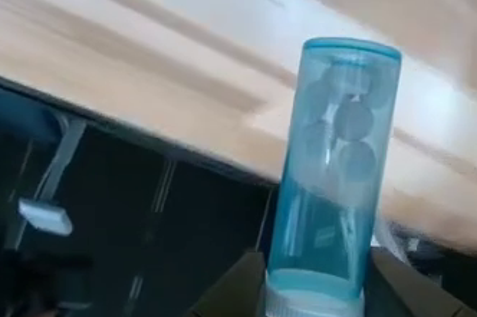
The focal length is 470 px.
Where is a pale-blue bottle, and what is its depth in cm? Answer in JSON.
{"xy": [331, 177], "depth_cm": 10.2}
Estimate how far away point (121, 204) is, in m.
1.216
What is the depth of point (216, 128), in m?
0.224
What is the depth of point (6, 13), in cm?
15.9
